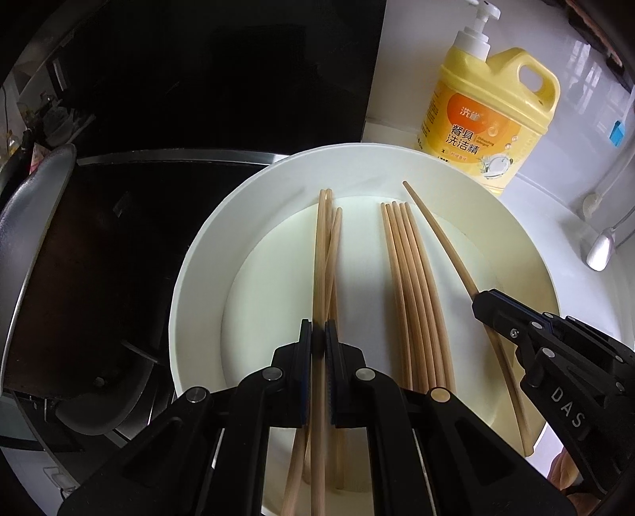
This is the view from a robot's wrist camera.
pixel (509,231) z distance from camera - 173 millimeters
pixel (482,130) compared to pixel (487,388), nearer - Pixel (487,388)
pixel (128,239) distance to camera - 162 millimeters
farther item, pixel (119,190) vs pixel (242,333) - Pixel (119,190)
range pixel (242,333) to pixel (509,231) - 246 millimeters
pixel (119,190) ↔ pixel (482,130) distance - 474 millimeters
pixel (320,285) z-depth - 169 millimeters
dist pixel (487,388) to pixel (320,285) - 171 millimeters
